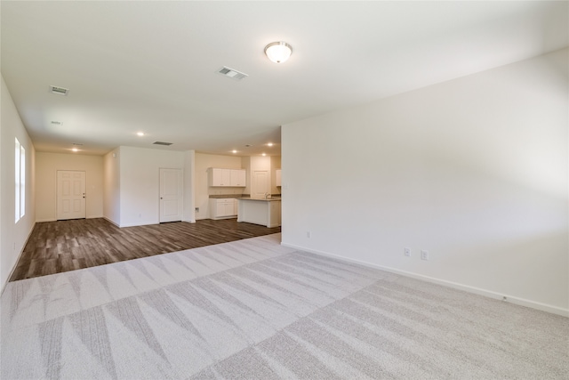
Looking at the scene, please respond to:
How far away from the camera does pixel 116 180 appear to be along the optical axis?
7898 millimetres

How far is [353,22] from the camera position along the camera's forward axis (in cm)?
192

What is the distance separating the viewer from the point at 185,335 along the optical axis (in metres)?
2.04

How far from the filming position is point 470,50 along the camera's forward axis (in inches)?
92.5

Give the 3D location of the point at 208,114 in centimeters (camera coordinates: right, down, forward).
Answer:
(-138, -137, 432)

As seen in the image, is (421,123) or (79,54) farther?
(421,123)

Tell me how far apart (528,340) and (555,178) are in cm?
159

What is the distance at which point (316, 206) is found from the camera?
14.8ft

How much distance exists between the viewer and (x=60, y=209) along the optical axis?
29.3 ft

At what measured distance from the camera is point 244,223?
830cm

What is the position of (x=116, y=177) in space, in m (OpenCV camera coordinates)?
(-5.47, -0.41, 7.78)

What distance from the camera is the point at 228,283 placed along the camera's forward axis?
3.11 metres

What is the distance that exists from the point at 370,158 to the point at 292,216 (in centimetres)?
199

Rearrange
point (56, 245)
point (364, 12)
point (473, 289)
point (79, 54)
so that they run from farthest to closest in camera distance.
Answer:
1. point (56, 245)
2. point (473, 289)
3. point (79, 54)
4. point (364, 12)

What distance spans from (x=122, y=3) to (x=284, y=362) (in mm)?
2827

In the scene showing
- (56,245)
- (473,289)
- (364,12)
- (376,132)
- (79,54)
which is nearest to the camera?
(364,12)

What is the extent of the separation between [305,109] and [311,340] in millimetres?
3348

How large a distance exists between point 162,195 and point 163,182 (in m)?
0.44

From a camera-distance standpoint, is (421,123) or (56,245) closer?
(421,123)

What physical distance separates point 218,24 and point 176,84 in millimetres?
1421

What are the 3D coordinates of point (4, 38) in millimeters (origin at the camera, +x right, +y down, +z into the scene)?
(-2445, -1322, 2084)

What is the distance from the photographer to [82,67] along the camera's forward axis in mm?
2578

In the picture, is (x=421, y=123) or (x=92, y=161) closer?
(x=421, y=123)
